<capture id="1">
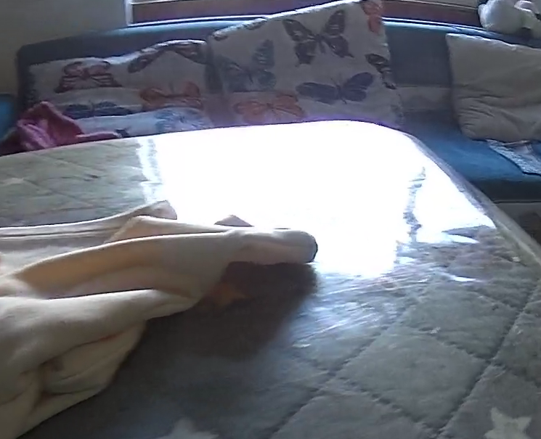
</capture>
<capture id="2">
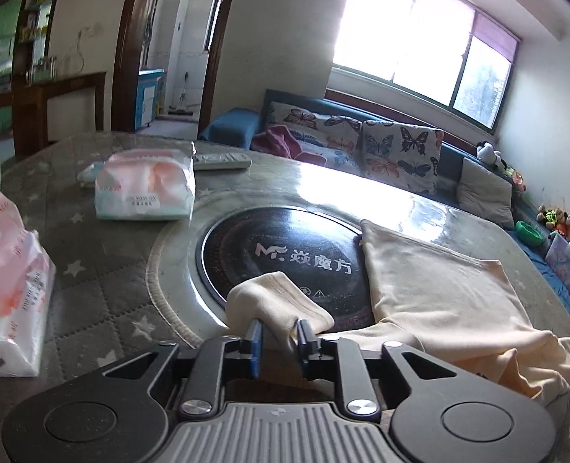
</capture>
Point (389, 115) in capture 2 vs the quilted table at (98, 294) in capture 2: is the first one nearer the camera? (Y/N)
N

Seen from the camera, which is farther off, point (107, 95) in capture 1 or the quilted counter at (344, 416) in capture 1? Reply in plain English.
Point (107, 95) in capture 1, by depth.

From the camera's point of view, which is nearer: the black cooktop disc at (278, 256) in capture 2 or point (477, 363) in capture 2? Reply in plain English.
Point (477, 363) in capture 2 is nearer the lens.

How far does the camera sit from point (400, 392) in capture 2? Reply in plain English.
0.066 meters or so.

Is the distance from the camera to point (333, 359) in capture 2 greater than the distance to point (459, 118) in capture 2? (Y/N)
N

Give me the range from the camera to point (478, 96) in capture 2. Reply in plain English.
The camera is 2.302 meters from point (478, 96) in capture 2.

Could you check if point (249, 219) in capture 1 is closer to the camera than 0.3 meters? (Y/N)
N

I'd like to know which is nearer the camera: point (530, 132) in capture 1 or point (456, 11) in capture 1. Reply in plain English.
That would be point (530, 132) in capture 1.

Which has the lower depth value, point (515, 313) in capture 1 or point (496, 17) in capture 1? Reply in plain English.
Point (515, 313) in capture 1 is closer to the camera.

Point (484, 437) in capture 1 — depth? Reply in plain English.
The depth is 0.189 meters.

